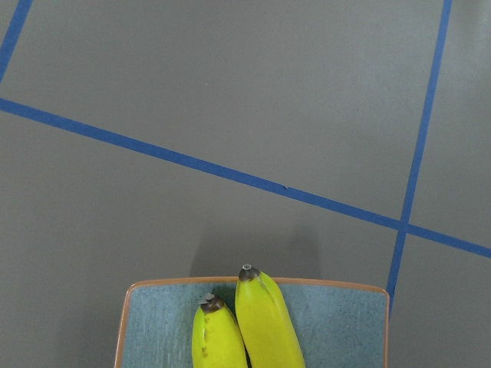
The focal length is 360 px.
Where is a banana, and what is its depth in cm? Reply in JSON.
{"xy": [261, 312], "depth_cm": 25.1}
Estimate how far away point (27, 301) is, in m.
0.29
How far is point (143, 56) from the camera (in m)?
0.33
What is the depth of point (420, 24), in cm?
40.0
